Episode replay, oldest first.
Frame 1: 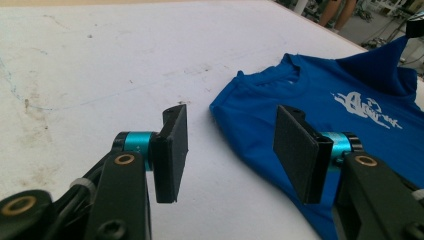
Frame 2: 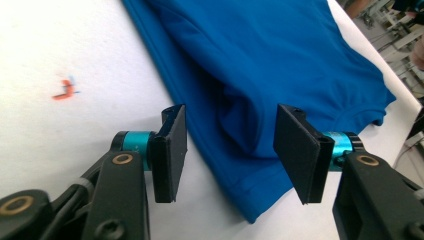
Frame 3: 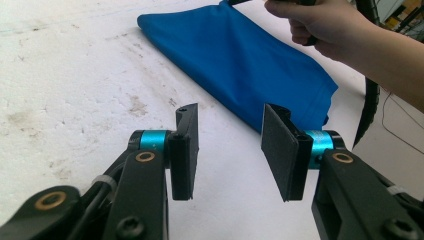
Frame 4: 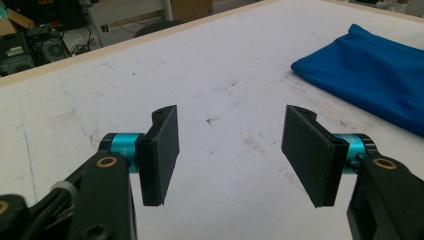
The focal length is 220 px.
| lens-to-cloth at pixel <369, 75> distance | 29 cm |
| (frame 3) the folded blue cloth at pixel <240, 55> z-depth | 27 cm |
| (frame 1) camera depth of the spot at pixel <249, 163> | 18 cm |
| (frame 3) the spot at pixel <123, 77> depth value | 19 cm |
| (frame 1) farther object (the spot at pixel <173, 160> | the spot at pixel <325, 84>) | The spot at pixel <325, 84> |
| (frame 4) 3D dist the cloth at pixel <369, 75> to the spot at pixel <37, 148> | 41 cm |
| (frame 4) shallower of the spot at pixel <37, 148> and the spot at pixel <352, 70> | The spot at pixel <37, 148> |
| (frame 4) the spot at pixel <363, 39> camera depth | 33 cm |
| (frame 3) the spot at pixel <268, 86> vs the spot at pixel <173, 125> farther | The spot at pixel <268, 86> |
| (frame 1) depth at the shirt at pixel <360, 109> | 30 cm |
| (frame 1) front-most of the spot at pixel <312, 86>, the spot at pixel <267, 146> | The spot at pixel <267, 146> |
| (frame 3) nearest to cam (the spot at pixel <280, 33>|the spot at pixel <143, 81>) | The spot at pixel <143, 81> |
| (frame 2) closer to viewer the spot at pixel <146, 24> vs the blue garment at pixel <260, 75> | The spot at pixel <146, 24> |
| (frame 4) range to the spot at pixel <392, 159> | 7 cm |
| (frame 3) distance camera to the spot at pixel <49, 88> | 16 cm |
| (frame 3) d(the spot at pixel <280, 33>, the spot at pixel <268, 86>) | 19 cm |
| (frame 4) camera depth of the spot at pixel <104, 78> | 32 cm |
